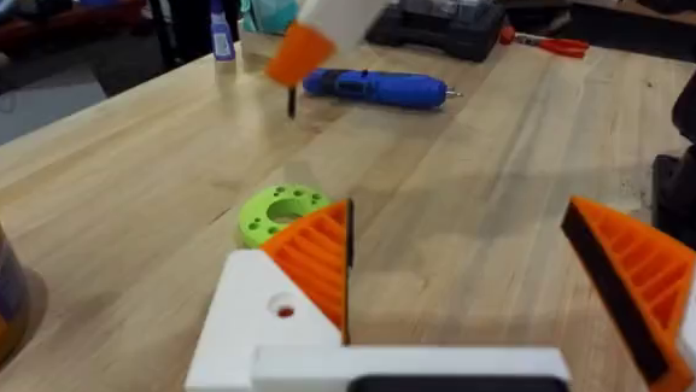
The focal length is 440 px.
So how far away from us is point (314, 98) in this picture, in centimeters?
65.2 cm
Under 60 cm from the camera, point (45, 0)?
No
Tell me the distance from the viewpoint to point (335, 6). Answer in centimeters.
22.5 cm
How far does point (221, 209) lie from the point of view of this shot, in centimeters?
45.1 cm
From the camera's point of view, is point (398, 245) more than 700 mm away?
No
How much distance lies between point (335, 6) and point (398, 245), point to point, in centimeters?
24.3 cm
